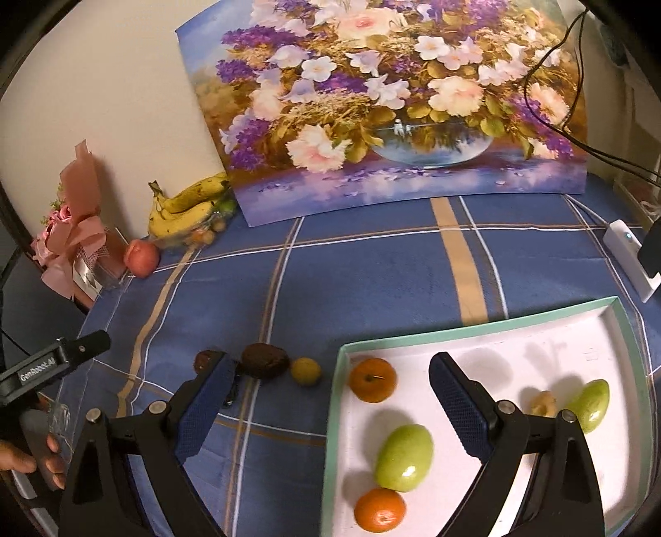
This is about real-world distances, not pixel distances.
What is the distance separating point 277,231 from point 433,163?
0.245 metres

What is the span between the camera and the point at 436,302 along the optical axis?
219mm

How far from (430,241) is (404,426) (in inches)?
7.81

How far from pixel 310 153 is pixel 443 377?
1.041ft

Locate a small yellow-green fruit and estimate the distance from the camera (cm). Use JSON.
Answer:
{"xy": [305, 371], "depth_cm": 20.2}

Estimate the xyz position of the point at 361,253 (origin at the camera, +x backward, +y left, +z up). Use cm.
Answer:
(-28.8, -3.7, 3.4)

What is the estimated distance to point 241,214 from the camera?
45.2cm

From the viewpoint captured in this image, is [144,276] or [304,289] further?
[144,276]

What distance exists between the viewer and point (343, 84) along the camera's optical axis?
0.797 feet

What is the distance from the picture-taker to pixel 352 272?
0.274 meters

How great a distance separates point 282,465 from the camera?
170 mm

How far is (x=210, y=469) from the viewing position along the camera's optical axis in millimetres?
176

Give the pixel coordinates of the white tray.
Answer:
[557, 330]

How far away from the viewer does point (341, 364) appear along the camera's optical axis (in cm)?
18.8

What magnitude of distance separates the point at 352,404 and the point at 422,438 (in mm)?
70

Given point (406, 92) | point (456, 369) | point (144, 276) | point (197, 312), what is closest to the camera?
point (456, 369)

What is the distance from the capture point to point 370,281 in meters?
0.260

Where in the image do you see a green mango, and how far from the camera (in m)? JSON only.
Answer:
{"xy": [405, 458], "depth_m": 0.124}

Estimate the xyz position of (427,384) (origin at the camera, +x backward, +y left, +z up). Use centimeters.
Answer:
(-18.1, -7.9, -8.1)

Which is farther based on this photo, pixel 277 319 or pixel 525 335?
pixel 277 319

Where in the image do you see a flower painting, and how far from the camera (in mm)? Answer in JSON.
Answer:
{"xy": [393, 103], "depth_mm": 249}
